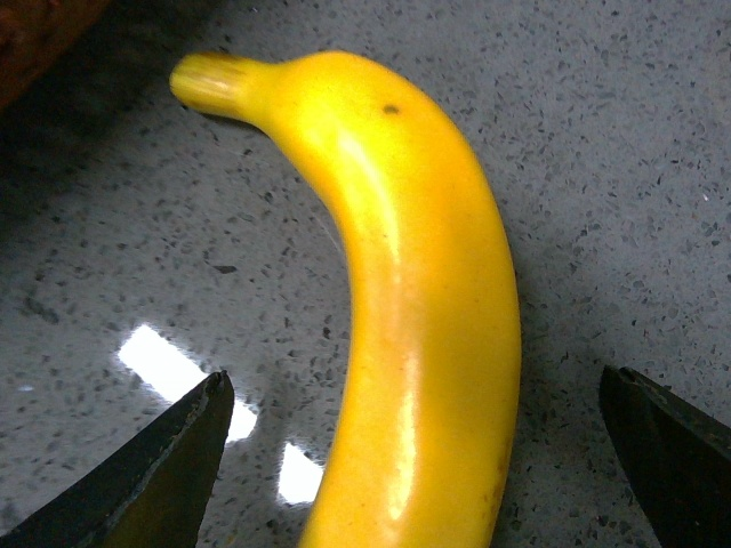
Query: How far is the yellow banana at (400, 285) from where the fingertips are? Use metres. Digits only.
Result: 0.023
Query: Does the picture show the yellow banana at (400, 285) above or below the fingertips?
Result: above
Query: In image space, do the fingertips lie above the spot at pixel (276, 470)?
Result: yes
